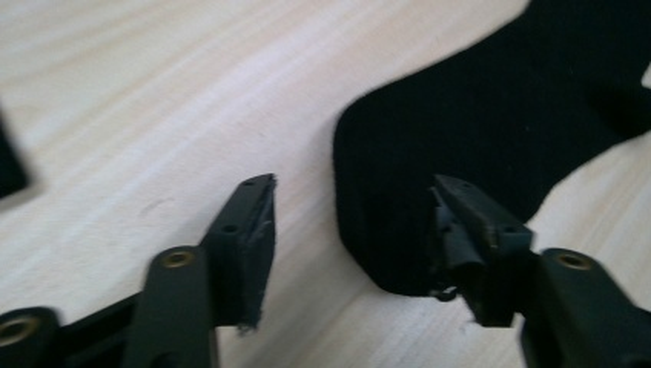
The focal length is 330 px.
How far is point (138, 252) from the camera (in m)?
0.12
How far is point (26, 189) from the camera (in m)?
0.12
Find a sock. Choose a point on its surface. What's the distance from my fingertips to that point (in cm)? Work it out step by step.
Where the fingertips would meet: at (354, 206), depth ≈ 11.4 cm
Sock: at (498, 118), depth ≈ 15.9 cm
Forward = object depth - fingertip depth = 15.9 - 11.4 = 4.5 cm
Right of the fingertips ≈ 7.3 cm
Down from the fingertips ≈ -3.9 cm
Distance = √(forward² + right² + down²) = √(4.5² + 7.3² + (-3.9)²) = 9.4 cm
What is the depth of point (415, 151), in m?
0.14
